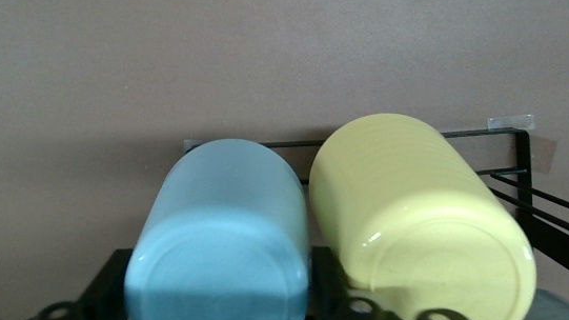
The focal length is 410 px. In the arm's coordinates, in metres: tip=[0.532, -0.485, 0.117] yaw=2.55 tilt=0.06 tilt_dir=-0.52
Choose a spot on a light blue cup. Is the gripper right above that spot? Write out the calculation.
Light blue cup: pixel (217, 281)
Going straight down, the gripper lands at: (223, 264)
Offset right in the picture ≈ 0.003 m
Offset up in the picture ≈ 0.013 m, after correcting for the viewing angle (in raw pixels, the point is below the landing spot)
Picture right, in the arm's axes = (cos(yaw), sin(yaw)) = (cos(2.55), sin(2.55)) = (-0.830, 0.558)
Picture up, in the arm's axes = (-sin(yaw), cos(yaw)) = (-0.558, -0.830)
Move = offset right * picture right + offset up * picture up = 0.003 * (-0.830, 0.558) + 0.013 * (-0.558, -0.830) = (-0.010, -0.009) m
Target = tip + move = (0.532, -0.485) + (-0.010, -0.009) = (0.522, -0.494) m
Distance to move = sqrt((-0.010)^2 + (-0.009)^2) = 0.013 m
Lined up (within 0.02 m)? 0.013 < 0.02, so yes
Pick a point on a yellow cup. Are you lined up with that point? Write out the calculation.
Yellow cup: pixel (420, 236)
Going straight down, the gripper lands at: (223, 264)
Offset right in the picture ≈ 0.064 m
Offset up in the picture ≈ 0.027 m
Picture right, in the arm's axes = (cos(yaw), sin(yaw)) = (cos(2.55), sin(2.55)) = (-0.830, 0.558)
Picture up, in the arm's axes = (-sin(yaw), cos(yaw)) = (-0.558, -0.830)
Move = offset right * picture right + offset up * picture up = 0.064 * (-0.830, 0.558) + 0.027 * (-0.558, -0.830) = (-0.068, 0.013) m
Target = tip + move = (0.532, -0.485) + (-0.068, 0.013) = (0.464, -0.472) m
Distance to move = sqrt((-0.068)^2 + 0.013^2) = 0.069 m
Lined up (within 0.02 m)? 0.069 >= 0.02, so no
